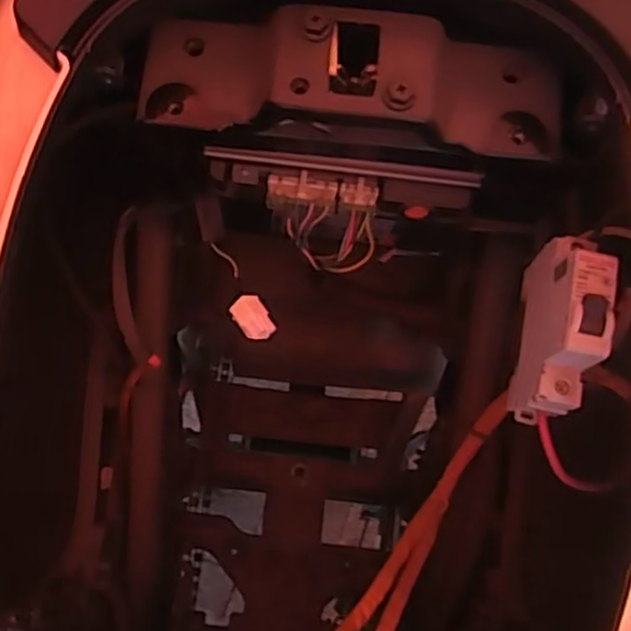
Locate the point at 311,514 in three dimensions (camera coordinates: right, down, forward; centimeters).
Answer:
(-0.3, 17.1, 59.6)

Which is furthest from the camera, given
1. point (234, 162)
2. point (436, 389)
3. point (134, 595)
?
point (436, 389)

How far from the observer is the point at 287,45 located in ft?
0.957

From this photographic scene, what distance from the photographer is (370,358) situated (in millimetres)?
606

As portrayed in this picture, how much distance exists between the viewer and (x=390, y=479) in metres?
0.618

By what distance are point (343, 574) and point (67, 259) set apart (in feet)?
1.122

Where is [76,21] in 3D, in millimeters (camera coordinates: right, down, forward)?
(-90, -111, 263)

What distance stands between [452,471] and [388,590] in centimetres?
8.7

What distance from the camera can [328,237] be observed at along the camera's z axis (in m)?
0.425

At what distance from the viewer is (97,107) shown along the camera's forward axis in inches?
12.84

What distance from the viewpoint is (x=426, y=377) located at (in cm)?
61.2

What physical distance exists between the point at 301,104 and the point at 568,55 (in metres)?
0.112

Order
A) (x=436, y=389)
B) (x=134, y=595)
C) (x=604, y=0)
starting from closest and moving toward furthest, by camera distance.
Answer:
1. (x=604, y=0)
2. (x=134, y=595)
3. (x=436, y=389)

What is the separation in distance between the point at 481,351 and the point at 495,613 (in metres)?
0.169

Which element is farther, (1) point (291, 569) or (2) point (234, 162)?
(1) point (291, 569)

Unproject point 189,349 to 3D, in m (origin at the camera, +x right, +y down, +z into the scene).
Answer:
(-0.111, 0.030, 0.614)

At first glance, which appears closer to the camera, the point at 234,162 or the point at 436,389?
the point at 234,162

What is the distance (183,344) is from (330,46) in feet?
1.219

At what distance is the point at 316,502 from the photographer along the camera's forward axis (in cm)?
59.8

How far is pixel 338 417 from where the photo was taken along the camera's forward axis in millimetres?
655

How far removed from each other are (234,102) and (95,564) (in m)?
0.320

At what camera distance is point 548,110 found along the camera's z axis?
30.4cm

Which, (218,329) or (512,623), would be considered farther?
(218,329)
